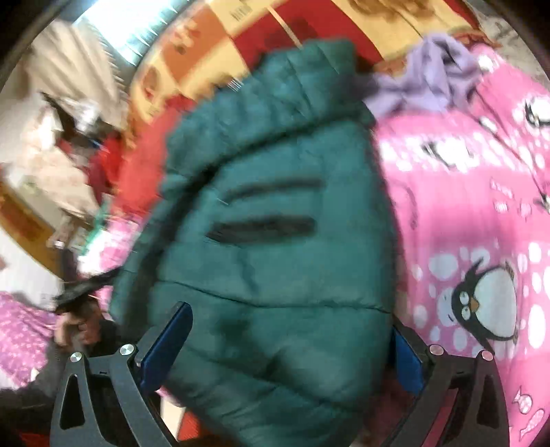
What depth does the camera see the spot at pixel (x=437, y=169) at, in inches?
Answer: roughly 5 in
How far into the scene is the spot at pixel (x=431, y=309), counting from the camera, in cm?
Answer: roughly 9 cm
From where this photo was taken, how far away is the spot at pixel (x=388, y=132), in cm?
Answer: roughly 19 cm
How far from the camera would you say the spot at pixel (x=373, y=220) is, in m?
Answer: roughly 0.12 m
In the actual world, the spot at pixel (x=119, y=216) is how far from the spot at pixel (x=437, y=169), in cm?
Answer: roughly 87 cm
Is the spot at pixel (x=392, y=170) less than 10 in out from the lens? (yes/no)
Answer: yes
